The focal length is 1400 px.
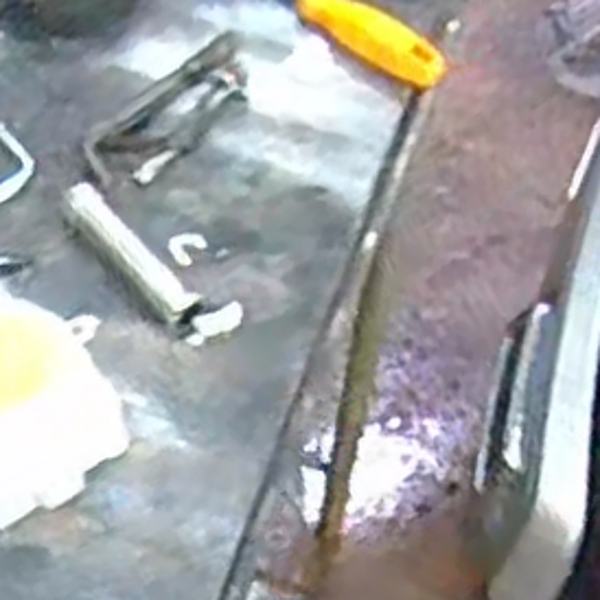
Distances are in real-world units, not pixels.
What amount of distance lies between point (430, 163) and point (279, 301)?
1135 mm

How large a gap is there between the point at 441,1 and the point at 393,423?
2.850 feet

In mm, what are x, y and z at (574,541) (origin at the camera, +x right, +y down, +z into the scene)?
(239, 212, 1245)

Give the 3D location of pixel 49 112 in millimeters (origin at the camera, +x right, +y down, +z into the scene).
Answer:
(-133, -99, 738)

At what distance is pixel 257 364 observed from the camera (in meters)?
0.654

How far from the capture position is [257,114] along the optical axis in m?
0.730

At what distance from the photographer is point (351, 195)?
2.329 feet

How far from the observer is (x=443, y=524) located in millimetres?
1567

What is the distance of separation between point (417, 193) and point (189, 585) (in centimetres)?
121.1

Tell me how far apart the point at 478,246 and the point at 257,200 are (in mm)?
1071

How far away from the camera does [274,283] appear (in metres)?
0.679

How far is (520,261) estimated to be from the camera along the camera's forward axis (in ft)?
5.710

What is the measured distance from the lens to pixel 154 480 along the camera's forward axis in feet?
2.039

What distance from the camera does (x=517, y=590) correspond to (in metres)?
1.299

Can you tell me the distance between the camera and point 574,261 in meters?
1.338

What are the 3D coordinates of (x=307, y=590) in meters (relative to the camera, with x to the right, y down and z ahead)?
(0.009, 0.317, 1.523)
